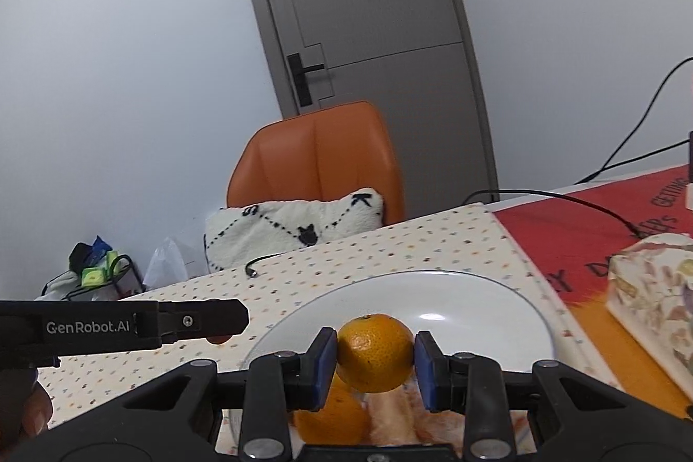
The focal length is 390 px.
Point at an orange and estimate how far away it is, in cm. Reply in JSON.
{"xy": [374, 343], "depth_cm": 13.4}
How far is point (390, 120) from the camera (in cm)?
168.0
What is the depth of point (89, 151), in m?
1.53
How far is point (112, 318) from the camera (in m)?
0.11
